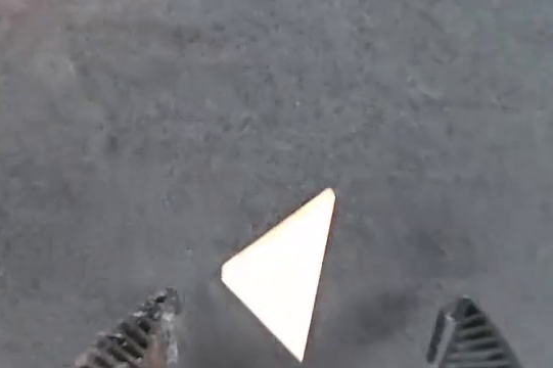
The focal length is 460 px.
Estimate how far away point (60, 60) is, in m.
0.109
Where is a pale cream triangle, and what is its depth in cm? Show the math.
Position in the image: (284, 268)
Edge pixels: (231, 257), (319, 275)
Size in the image = sqrt((319 - 231)**2 + (275 - 257)**2) = 90 px
Physical size ~ 2.7 cm
Depth = focal length * physical size / size in the image = 460 * 2.7 / 90 = 13.8 cm
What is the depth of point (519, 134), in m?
0.117
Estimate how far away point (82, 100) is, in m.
0.114
